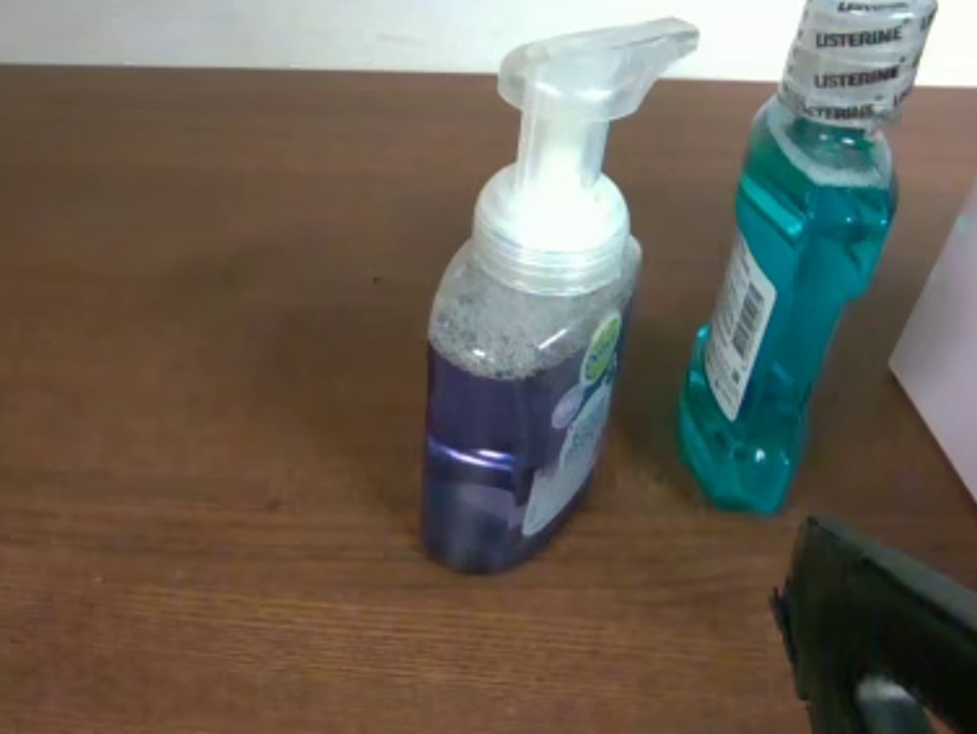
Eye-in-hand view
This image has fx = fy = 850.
Is the teal bottle at column 817, row 175 found on the right side of the jaws from the camera's view?
Answer:
Yep.
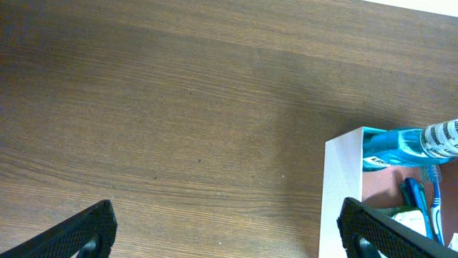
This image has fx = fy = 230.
Is the teal bottle at column 404, row 147 found on the right side of the jaws from the camera's view?
Answer:
Yep.
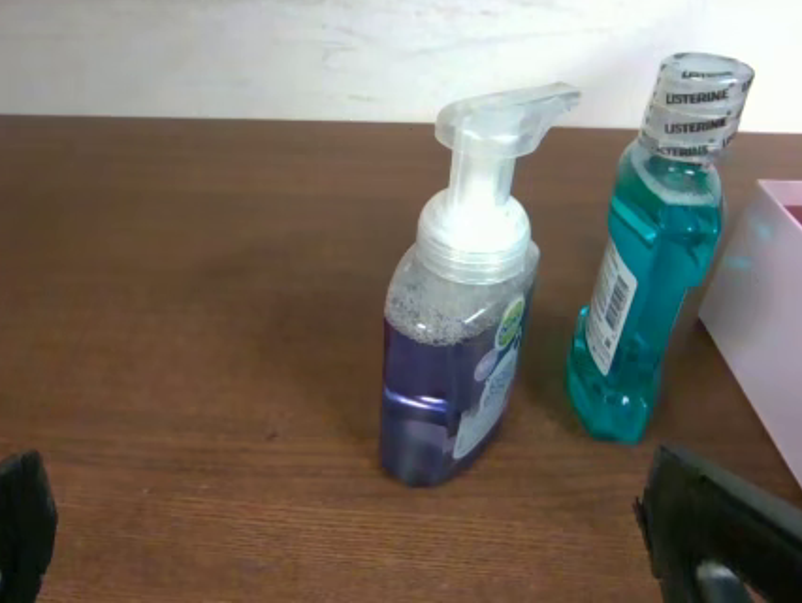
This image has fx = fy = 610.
Is the teal bottle at column 667, row 196 found on the right side of the jaws from the camera's view?
Answer:
Yep.
